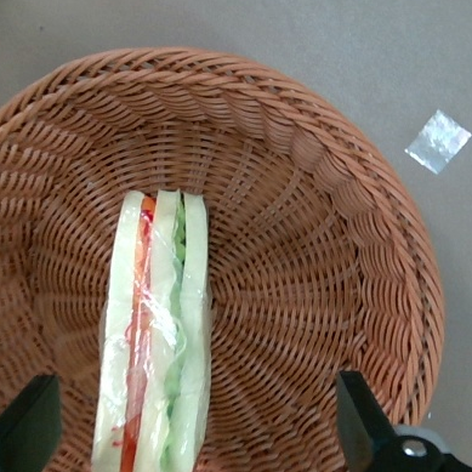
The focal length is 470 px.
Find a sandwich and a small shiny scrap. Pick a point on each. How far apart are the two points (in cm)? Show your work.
Sandwich: pixel (157, 334), depth ≈ 21.8 cm
Small shiny scrap: pixel (437, 140), depth ≈ 26.6 cm
Difference across the image ≈ 18.0 cm
Depth difference = 26.6 − 21.8 = 4.8 cm
Straight-line distance = √(difference across the image² + depth difference²) = √(18.0² + 4.8²) = 18.6 cm
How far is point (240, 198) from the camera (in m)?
0.281
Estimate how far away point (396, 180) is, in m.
0.222
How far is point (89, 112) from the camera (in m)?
0.255
